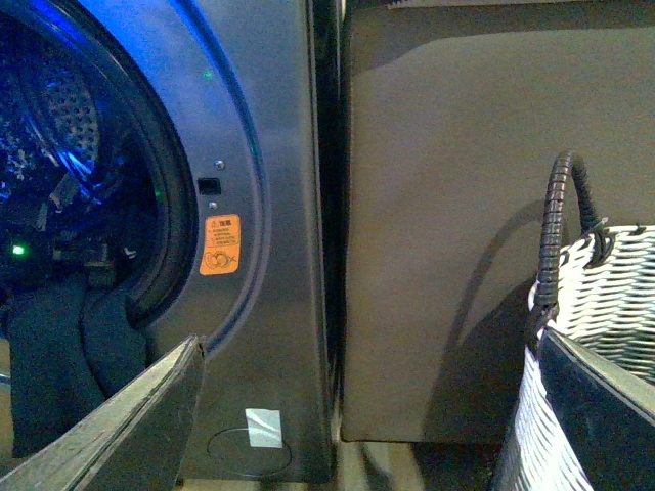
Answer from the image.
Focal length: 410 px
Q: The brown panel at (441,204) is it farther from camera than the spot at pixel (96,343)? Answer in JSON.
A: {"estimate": false}
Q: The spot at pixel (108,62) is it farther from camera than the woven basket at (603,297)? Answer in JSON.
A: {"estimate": false}
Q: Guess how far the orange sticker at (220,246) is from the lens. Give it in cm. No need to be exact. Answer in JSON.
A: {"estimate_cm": 34}
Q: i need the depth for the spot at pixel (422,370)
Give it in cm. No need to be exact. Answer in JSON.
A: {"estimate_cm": 41}
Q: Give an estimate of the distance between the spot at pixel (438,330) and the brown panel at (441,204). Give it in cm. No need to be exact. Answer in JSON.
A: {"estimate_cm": 13}
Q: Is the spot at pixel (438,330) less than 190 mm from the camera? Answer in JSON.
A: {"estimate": false}
